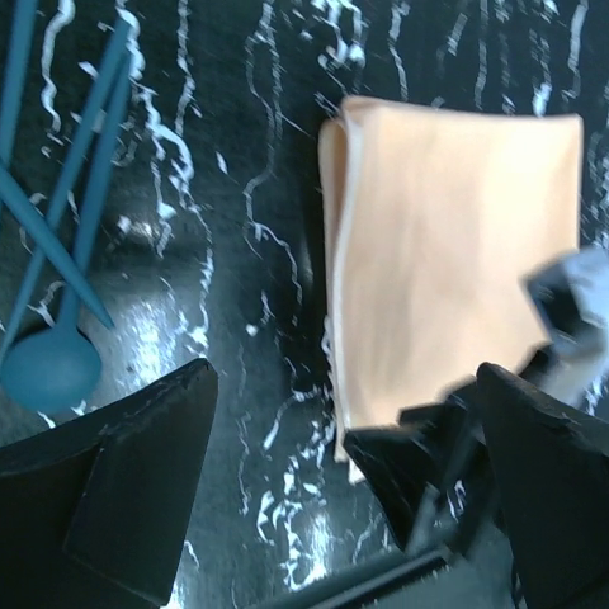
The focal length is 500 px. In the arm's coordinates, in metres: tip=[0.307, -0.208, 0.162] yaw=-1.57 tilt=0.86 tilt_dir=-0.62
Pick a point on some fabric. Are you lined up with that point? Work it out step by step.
Fabric: at (448, 203)
Where the gripper would land if lowered straight down: (196, 296)
Offset right in the picture ≈ 0.180 m
Offset up in the picture ≈ 0.054 m
Picture right, in the arm's axes = (cos(yaw), sin(yaw)) = (cos(-1.57), sin(-1.57)) = (0.001, -1.000)
Picture up, in the arm's axes = (-sin(yaw), cos(yaw)) = (1.000, 0.001)
Move = offset right * picture right + offset up * picture up = 0.180 * (0.001, -1.000) + 0.054 * (1.000, 0.001) = (0.054, -0.180) m
Target = tip + move = (0.307, -0.208) + (0.054, -0.180) = (0.361, -0.388) m
Distance to move = sqrt(0.054^2 + (-0.180)^2) = 0.188 m
Lined up (within 0.02 m)? 0.188 >= 0.02, so no
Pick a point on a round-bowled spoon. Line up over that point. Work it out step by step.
Round-bowled spoon: at (51, 371)
Where the gripper would land if lowered straight down: (196, 296)
Offset right in the picture ≈ -0.073 m
Offset up in the picture ≈ -0.028 m
Picture right, in the arm's axes = (cos(yaw), sin(yaw)) = (cos(-1.57), sin(-1.57)) = (0.001, -1.000)
Picture up, in the arm's axes = (-sin(yaw), cos(yaw)) = (1.000, 0.001)
Move = offset right * picture right + offset up * picture up = -0.073 * (0.001, -1.000) + (-0.028) * (1.000, 0.001) = (-0.028, 0.073) m
Target = tip + move = (0.307, -0.208) + (-0.028, 0.073) = (0.279, -0.135) m
Distance to move = sqrt((-0.028)^2 + 0.073^2) = 0.078 m
Lined up already (within 0.02 m)? 0.078 >= 0.02, so no
